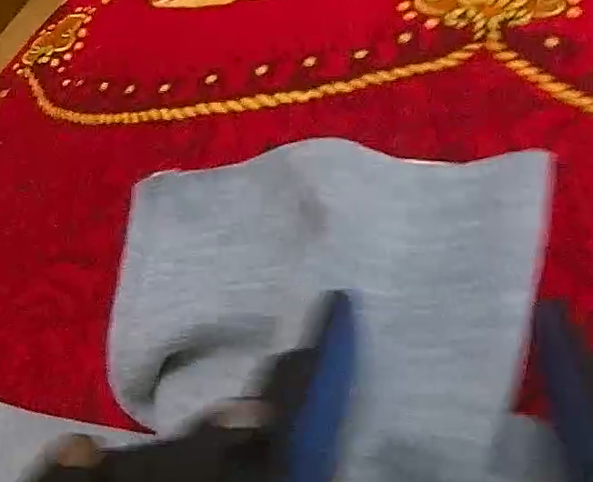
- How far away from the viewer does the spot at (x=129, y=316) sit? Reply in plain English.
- The distance from the camera to the spot at (x=129, y=316) is 17.1 centimeters.
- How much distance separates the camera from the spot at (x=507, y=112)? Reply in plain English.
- The range from the camera to the spot at (x=507, y=112) is 18.8 centimeters.
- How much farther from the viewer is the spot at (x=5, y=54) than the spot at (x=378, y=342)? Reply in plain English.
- Depth-wise, the spot at (x=5, y=54) exceeds the spot at (x=378, y=342) by 123.5 centimeters.
